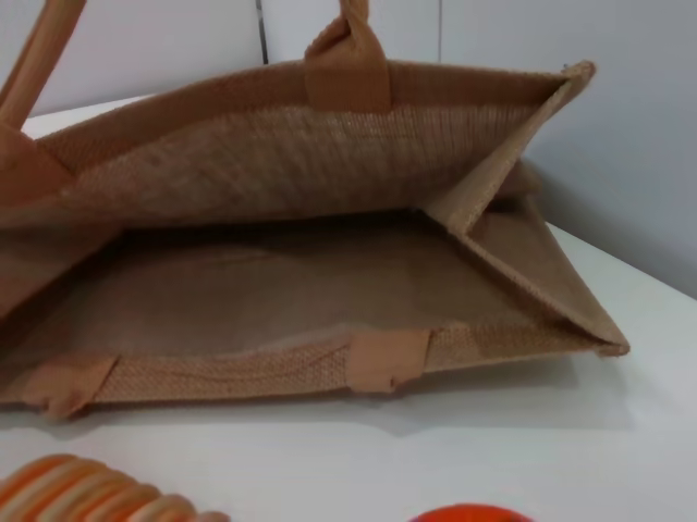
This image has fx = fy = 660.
Prompt: What is the true 3D distance from the surface at (601, 51) to the surface at (552, 431)?
Response: 234 mm

Prompt: From where the camera sits, does the surface at (12, 38) lie nearer than the surface at (215, 70)? (Y/N)
Response: Y

Prompt: Which sits closer to the camera, the surface at (601, 51) or the surface at (504, 436), in this frame?
Response: the surface at (504, 436)

Prompt: 400 mm: is the surface at (268, 40) farther than that from the camera? (Y/N)
Response: Y

